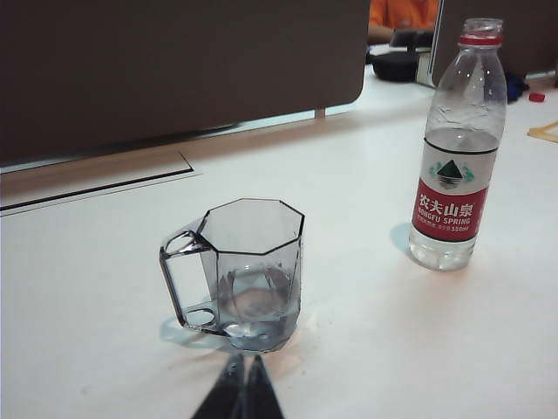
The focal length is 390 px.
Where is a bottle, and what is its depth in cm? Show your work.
Position in the image: (464, 130)
Edges: (429, 267), (491, 18)
Span in the image = √((491 − 429)² + (267 − 18)²) = 257 px
True span ≈ 22.9 cm
Depth = focal length × true span / span in the image = 390 × 22.9 / 257 = 34.8 cm
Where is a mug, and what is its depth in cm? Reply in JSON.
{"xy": [247, 240], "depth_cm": 33.7}
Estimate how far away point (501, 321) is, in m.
0.342
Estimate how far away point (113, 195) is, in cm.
55.8
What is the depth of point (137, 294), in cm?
37.9
